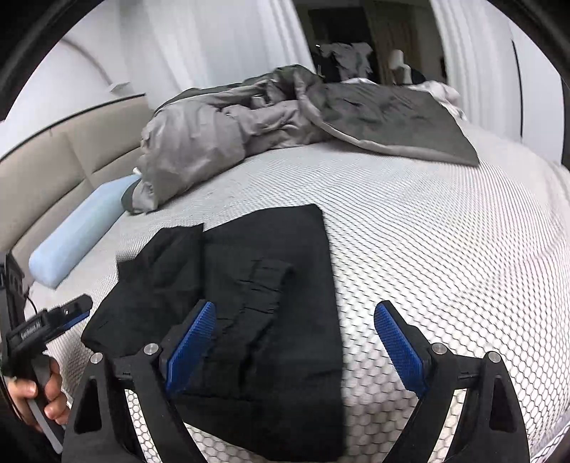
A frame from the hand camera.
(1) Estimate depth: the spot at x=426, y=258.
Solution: 21.7 cm.
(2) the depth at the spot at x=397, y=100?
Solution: 66.5 cm.
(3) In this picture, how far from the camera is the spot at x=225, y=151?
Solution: 63.0 cm.
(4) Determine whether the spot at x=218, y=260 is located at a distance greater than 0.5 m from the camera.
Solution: No.
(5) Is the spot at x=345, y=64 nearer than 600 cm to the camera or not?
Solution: Yes.
